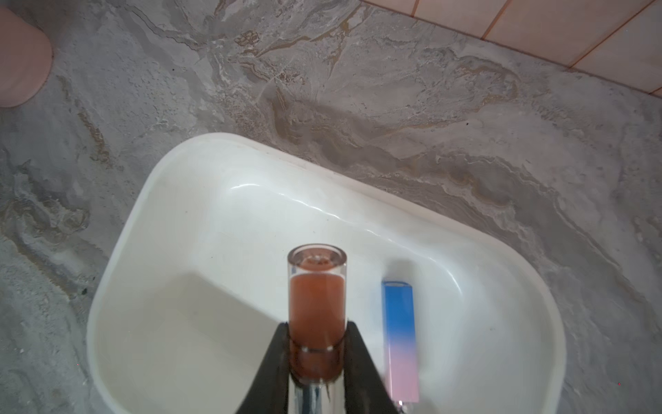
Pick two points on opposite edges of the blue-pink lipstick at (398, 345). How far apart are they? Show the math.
Real span ~ 2.1 cm
Edge pixels: (384, 346), (416, 345)
Span in the image = sqrt((416 - 384)**2 + (346 - 345)**2) = 32 px
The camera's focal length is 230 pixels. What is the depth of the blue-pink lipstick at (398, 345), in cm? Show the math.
Distance = focal length * real span / span in the image = 230 * 2.1 / 32 = 15.1 cm
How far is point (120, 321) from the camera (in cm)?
14.7
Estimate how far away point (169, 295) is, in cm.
17.9
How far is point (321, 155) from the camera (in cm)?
20.7
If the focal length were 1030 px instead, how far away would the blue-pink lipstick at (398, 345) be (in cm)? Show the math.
Distance = focal length * real span / span in the image = 1030 * 2.1 / 32 = 67.6 cm
